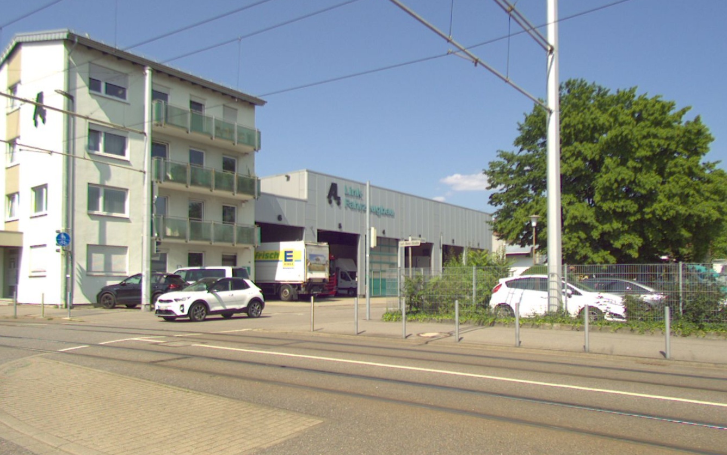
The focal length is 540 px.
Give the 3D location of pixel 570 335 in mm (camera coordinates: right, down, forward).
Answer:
(4851, 2474, 12630)

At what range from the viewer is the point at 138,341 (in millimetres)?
12289

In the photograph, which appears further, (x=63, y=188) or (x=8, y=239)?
(x=8, y=239)

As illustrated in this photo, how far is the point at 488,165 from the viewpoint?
33.4 meters

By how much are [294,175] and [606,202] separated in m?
20.2

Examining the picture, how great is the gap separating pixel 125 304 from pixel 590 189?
24.3 m

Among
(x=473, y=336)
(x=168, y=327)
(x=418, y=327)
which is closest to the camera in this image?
(x=473, y=336)

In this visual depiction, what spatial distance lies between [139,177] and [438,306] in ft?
58.0

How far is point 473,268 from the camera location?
61.4 ft

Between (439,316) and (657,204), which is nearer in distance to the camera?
(439,316)

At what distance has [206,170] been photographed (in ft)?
99.9

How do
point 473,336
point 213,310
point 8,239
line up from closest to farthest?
point 473,336, point 213,310, point 8,239

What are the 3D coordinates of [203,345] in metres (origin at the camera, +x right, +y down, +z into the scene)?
(-3.41, 2.45, 11.43)

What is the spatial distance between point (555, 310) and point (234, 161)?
75.4ft

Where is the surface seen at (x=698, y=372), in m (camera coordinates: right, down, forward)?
(5.38, 2.26, 8.61)

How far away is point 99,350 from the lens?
10627 mm

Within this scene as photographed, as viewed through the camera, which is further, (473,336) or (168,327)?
(168,327)

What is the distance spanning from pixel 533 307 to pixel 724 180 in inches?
735

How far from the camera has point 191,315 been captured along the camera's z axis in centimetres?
1800

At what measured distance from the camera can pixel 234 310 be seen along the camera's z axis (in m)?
19.4

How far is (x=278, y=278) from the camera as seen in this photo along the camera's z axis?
1318 inches

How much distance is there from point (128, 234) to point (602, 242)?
24.6 meters

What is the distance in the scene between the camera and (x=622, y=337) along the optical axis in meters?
12.2
